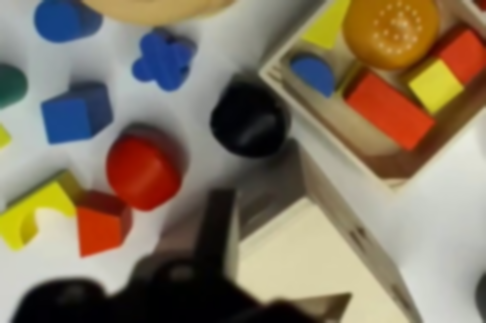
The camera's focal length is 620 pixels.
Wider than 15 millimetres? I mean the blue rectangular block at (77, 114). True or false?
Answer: True
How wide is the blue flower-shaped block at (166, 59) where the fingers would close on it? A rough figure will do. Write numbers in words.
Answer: Thirty-six millimetres
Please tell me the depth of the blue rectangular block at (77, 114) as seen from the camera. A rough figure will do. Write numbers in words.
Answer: Four hundred nineteen millimetres
